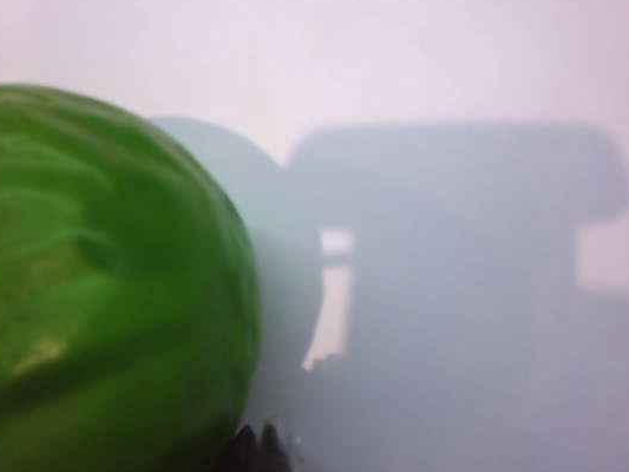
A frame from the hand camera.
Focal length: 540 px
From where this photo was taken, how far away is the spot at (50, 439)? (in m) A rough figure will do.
0.07 metres.
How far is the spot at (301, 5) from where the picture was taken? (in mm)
140 millimetres.
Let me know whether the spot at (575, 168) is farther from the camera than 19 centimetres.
No.
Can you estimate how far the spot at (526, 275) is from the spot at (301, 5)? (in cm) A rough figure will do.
9 centimetres.
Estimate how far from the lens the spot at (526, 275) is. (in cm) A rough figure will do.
14 centimetres.
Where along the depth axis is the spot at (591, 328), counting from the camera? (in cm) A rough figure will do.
13 centimetres.
